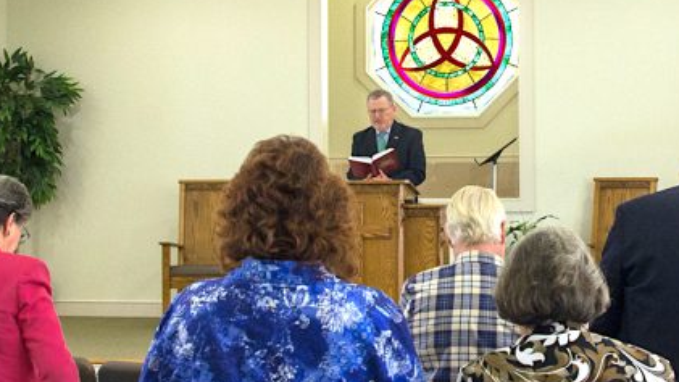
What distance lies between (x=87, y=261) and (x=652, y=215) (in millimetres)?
8019

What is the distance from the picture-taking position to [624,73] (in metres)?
9.56

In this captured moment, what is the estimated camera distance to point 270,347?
1873 mm

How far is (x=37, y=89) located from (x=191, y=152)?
4.28 ft

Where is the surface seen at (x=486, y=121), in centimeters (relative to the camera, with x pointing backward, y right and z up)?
(-1165, 139, 66)

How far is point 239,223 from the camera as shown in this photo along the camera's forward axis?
194cm

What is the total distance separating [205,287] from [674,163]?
810 cm

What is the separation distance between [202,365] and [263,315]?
0.12m

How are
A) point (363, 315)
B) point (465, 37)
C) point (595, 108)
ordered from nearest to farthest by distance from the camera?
1. point (363, 315)
2. point (595, 108)
3. point (465, 37)

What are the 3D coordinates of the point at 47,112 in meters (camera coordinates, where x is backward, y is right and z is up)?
(-10.06, -2.31, 0.63)

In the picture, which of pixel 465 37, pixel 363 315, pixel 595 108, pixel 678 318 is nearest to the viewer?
pixel 363 315

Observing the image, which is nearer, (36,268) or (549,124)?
(36,268)

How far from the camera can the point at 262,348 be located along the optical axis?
1.87 meters

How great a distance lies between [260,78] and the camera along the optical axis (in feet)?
33.2

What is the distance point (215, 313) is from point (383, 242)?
580cm

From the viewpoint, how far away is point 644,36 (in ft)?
31.3

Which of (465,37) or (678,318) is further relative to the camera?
(465,37)

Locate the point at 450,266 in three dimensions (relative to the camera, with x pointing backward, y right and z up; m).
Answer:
(-2.89, 0.26, -0.18)

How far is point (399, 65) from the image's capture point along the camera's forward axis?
1189cm

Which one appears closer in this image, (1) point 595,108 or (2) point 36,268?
(2) point 36,268

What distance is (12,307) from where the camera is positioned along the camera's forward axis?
290 cm

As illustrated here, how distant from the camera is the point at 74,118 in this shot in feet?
34.3

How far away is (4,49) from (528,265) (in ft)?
30.2
